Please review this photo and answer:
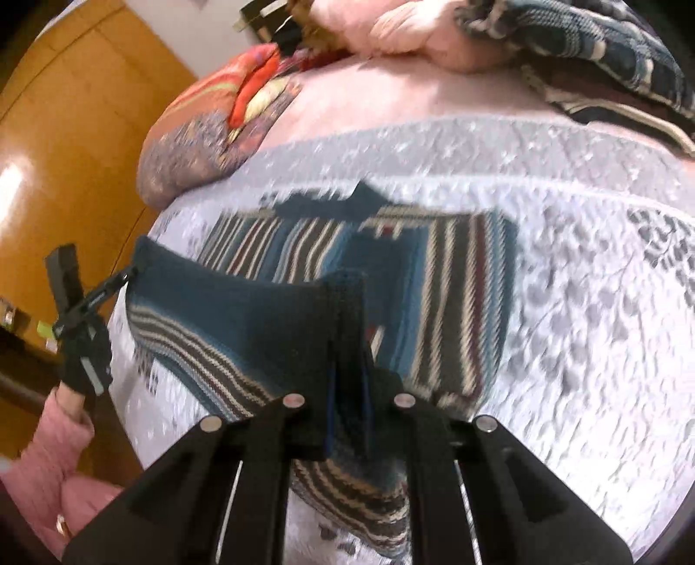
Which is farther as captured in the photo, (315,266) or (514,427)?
(315,266)

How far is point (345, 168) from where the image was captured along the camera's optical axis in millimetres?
406

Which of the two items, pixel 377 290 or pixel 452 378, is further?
pixel 377 290

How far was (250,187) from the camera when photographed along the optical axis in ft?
1.668

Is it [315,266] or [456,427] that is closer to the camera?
[456,427]

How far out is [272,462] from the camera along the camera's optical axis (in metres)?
0.054

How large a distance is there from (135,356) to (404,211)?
646 millimetres

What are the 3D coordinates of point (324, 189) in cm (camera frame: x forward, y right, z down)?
(40.2, -3.9, -15.3)

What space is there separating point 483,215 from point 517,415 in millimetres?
182

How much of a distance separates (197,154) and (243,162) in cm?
12.9

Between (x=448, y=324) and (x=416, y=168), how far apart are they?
0.768 ft

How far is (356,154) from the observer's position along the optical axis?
0.410 metres

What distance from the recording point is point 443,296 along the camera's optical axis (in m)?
0.227

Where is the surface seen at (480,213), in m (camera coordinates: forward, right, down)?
(0.224, 0.125, -0.069)

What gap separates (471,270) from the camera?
0.215m

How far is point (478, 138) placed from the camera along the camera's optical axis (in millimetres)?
310

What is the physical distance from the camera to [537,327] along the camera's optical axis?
195 mm
